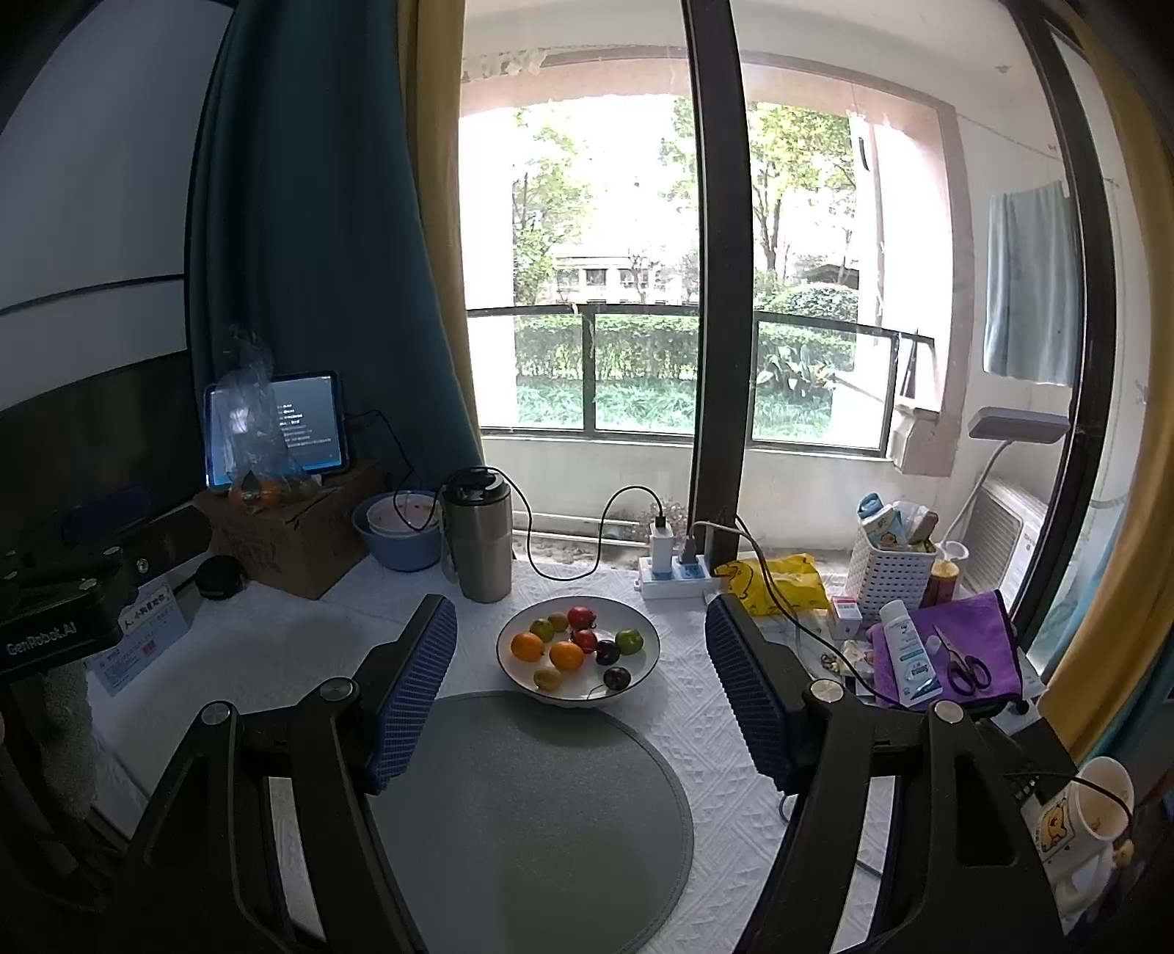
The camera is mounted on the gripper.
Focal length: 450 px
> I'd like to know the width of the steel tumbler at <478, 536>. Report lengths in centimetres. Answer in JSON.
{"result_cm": 8.8}
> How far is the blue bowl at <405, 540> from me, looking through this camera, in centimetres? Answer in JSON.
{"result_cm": 58.3}
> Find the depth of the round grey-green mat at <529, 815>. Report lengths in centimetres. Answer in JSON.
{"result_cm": 28.8}
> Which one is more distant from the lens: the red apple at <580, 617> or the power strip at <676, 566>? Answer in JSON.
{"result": "power strip"}
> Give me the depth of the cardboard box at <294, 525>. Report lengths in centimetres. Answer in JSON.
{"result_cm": 49.4}
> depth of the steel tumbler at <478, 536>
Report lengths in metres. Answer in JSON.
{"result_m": 0.538}
